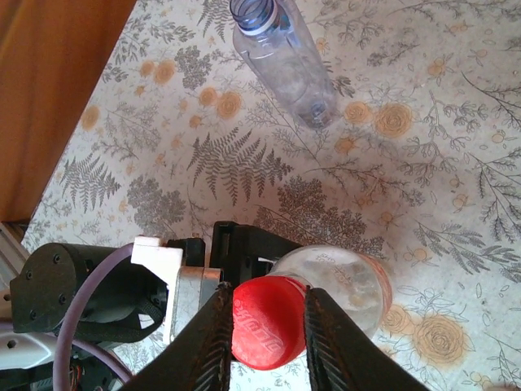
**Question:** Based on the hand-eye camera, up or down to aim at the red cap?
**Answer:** Down.

